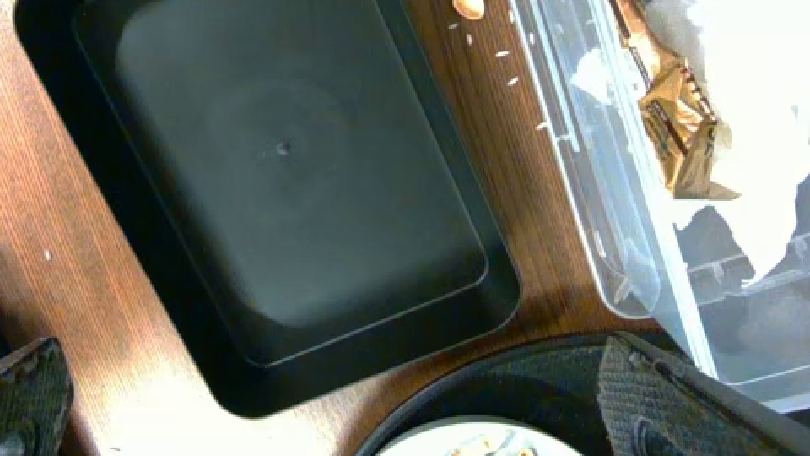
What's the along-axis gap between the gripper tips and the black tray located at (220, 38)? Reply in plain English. 24 cm ahead.
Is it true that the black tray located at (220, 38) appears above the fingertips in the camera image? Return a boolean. True.
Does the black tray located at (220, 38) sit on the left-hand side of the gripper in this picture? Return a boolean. true
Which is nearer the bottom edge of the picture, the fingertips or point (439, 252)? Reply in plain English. The fingertips are closer to the bottom edge than point (439, 252).
